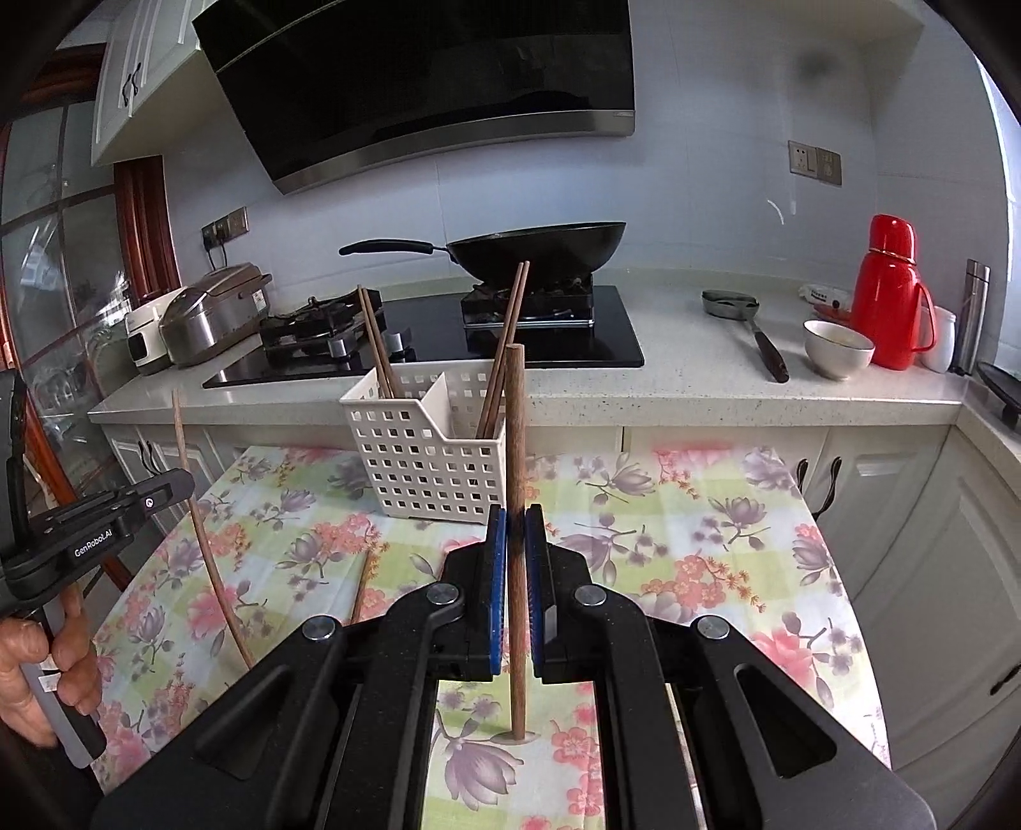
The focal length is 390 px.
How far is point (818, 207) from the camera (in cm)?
67.0
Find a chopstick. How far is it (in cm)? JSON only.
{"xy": [487, 422], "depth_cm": 37.3}
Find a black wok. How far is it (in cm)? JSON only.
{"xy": [561, 251], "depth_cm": 51.3}
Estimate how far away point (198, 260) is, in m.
1.024
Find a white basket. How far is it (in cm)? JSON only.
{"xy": [420, 456], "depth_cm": 35.3}
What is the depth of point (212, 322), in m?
0.770
